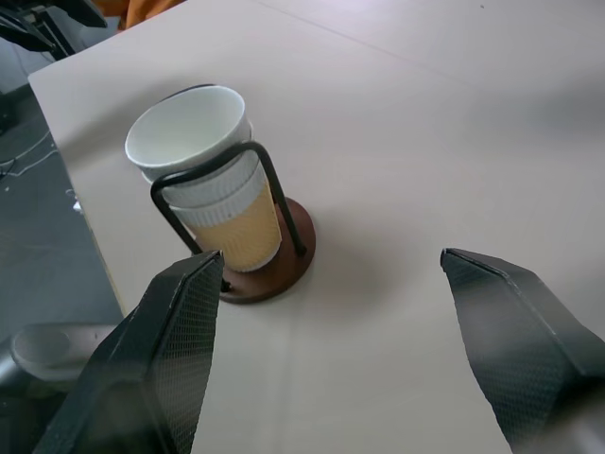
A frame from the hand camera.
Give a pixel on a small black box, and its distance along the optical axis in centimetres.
I can't see the small black box here.
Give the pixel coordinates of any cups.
(204, 180)
